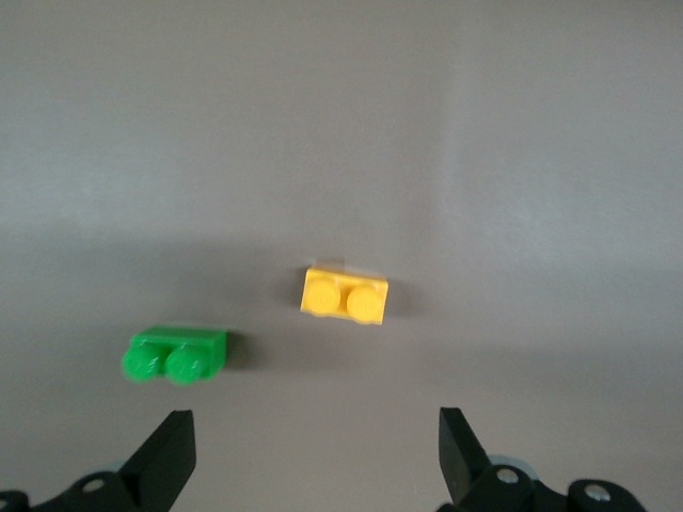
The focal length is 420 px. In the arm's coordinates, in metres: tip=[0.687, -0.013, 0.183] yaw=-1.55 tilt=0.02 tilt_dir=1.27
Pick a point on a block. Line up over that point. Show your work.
Block: pixel (337, 293)
Where the gripper would land: (336, 316)
Gap right in the picture ≈ 0.003 m
Gap up in the picture ≈ 0.027 m
Picture right, in the arm's axes = (cos(yaw), sin(yaw)) = (cos(-1.55), sin(-1.55)) = (0.021, -1.000)
Picture up, in the arm's axes = (-sin(yaw), cos(yaw)) = (1.000, 0.021)
Move = gap right × picture right + gap up × picture up = 0.003 × (0.021, -1.000) + 0.027 × (1.000, 0.021) = (0.027, -0.002) m
New position = tip + move = (0.687, -0.013) + (0.027, -0.002) = (0.714, -0.015) m
Distance to move = √(0.027² + (-0.002)²) = 0.027 m
Lined up already (within 0.02 m)? 0.027 ≥ 0.02, so no
